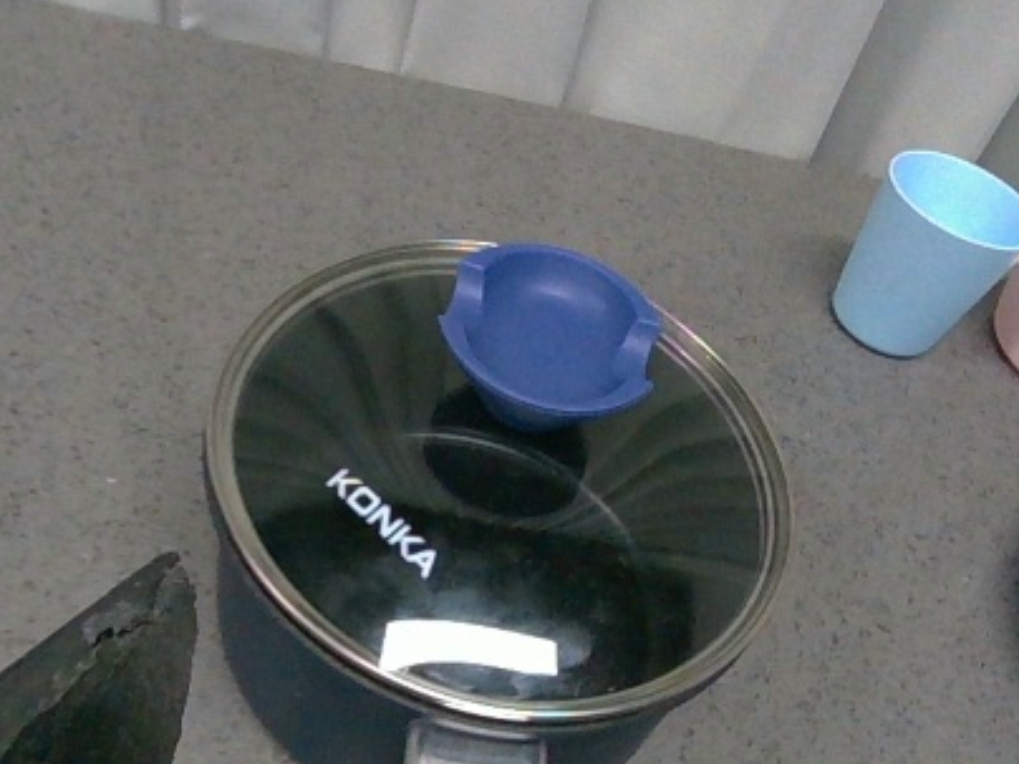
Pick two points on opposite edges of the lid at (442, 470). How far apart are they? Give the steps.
Real size ~ 16.0 cm
Edge pixels: (221, 387), (771, 595)
Apparent size = sqrt((771 - 221)**2 + (595 - 387)**2) = 588 px
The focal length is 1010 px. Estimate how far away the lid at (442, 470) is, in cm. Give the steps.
Distance from the camera = focal length * real size / apparent size = 1010 * 16.0 / 588 = 27.5 cm
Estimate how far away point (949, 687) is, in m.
0.379
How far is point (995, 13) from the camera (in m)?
0.578
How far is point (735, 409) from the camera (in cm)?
31.4
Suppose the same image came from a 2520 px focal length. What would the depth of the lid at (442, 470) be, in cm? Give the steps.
Distance from the camera = focal length * real size / apparent size = 2520 * 16.0 / 588 = 68.6 cm
